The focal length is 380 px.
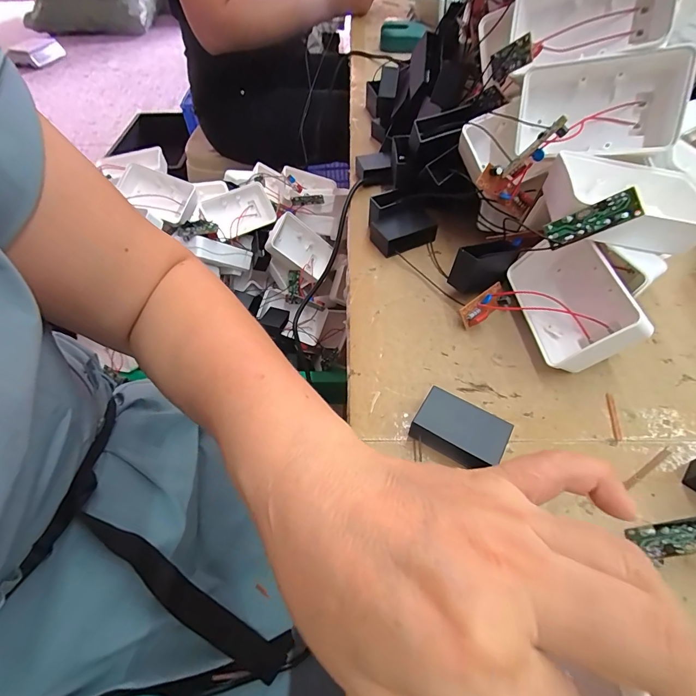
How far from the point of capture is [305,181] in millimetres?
598

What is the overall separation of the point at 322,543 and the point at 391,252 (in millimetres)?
244

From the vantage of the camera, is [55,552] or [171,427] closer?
[55,552]

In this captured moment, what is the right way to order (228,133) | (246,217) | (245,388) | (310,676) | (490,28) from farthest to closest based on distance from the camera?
(228,133), (246,217), (310,676), (490,28), (245,388)

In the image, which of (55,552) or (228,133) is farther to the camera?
(228,133)

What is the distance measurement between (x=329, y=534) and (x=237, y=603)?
0.990ft

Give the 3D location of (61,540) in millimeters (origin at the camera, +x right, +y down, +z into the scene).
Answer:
(-189, 127, 251)

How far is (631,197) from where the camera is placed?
0.652 feet

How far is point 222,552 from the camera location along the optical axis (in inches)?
14.13

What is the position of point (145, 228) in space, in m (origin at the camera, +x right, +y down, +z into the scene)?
(-0.122, -0.072, 0.230)

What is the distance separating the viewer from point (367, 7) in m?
0.70

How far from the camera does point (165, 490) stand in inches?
12.34

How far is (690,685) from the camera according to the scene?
8.9 centimetres

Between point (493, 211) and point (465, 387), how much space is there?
5.82 inches

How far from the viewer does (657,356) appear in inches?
10.03

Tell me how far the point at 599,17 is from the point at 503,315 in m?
0.20

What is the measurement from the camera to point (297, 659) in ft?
1.12

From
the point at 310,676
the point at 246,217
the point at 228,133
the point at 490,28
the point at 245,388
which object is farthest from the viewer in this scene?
the point at 228,133

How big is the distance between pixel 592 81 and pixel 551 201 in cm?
8.5

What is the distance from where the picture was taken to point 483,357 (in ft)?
0.84

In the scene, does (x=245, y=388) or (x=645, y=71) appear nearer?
(x=245, y=388)

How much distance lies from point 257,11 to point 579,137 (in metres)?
0.78

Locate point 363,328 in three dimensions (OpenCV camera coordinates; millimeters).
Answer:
(11, -14, 272)
